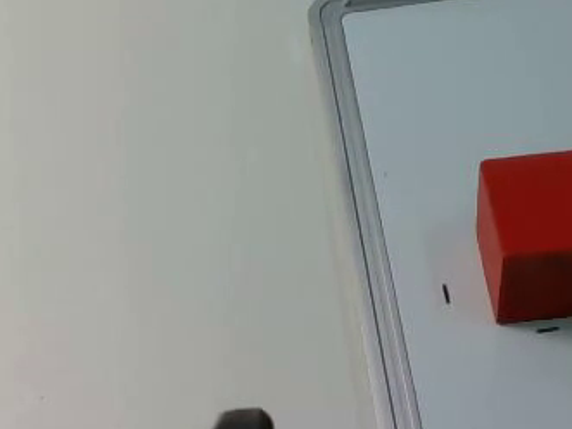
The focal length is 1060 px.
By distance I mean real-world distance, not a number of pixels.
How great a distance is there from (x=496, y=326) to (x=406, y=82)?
153 millimetres

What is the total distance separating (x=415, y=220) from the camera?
0.482 meters

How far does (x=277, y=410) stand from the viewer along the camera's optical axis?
431 mm

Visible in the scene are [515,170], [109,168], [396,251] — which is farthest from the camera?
[109,168]

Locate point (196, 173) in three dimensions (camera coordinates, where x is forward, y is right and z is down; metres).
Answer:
(0.517, -0.044, -0.020)

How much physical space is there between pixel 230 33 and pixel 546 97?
176 mm

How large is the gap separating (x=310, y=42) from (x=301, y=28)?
0.014 meters

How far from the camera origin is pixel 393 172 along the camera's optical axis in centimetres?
50.3

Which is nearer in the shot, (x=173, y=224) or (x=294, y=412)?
(x=294, y=412)

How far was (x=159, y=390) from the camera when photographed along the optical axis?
44.2 cm

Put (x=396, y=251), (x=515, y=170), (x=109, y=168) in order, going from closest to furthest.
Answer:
1. (x=515, y=170)
2. (x=396, y=251)
3. (x=109, y=168)

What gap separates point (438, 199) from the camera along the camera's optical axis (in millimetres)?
489

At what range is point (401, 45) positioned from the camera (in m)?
0.559

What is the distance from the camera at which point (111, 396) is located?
1.450 feet

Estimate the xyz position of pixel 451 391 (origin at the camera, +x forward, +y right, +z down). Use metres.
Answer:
(0.426, 0.067, 0.071)

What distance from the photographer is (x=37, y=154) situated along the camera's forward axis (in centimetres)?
53.4

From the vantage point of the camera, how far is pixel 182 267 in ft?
1.578

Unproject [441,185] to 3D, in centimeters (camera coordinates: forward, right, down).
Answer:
(49.4, 7.3, -1.3)

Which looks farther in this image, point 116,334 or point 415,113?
point 415,113

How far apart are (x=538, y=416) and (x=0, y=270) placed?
0.245 metres

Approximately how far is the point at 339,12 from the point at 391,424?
25.2cm

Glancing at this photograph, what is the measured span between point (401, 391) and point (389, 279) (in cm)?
5.6
